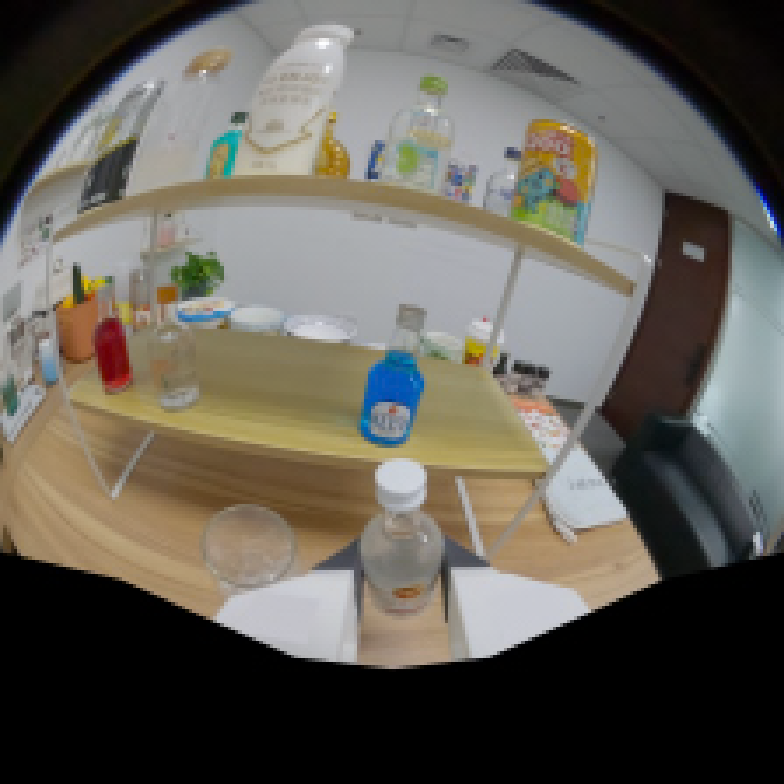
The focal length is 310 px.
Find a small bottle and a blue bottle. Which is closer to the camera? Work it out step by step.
Small bottle: pixel (400, 551), depth ≈ 10.4 cm
Blue bottle: pixel (397, 386), depth ≈ 20.0 cm
Compare the depths: 10.4 < 20.0
Closer to the camera: small bottle
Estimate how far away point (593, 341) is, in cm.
221.5
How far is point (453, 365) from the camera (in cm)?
38.5
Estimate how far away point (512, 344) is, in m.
2.20
